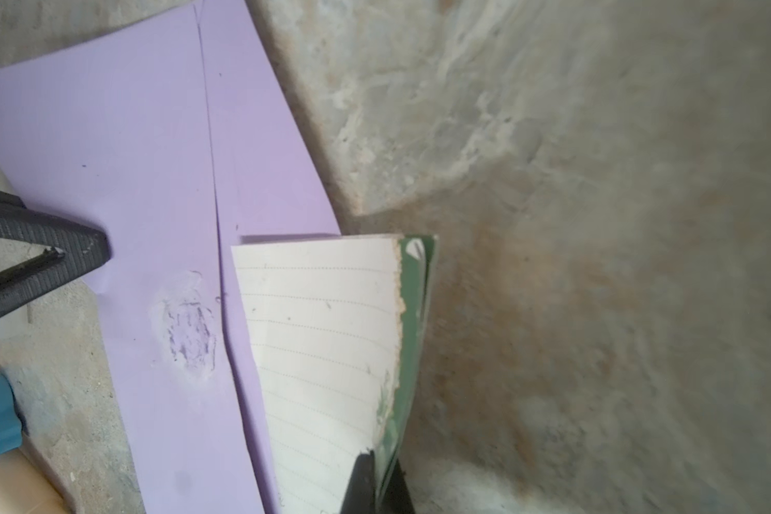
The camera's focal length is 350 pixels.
Operator: If the photo were rotated 180 degrees, would the letter at column 319, row 327 be to the left or right of the purple envelope at column 131, row 155?
Robot: left
Operator: For the purple envelope at column 131, row 155 to come late in a sideways sweep across the picture, which side should the sweep start on, right or left?
Robot: right
Operator: Suppose the wrist-camera picture is spun 180 degrees. Of the letter at column 319, row 327 or the purple envelope at column 131, row 155, which ends up closer to the image's top?
Robot: the letter
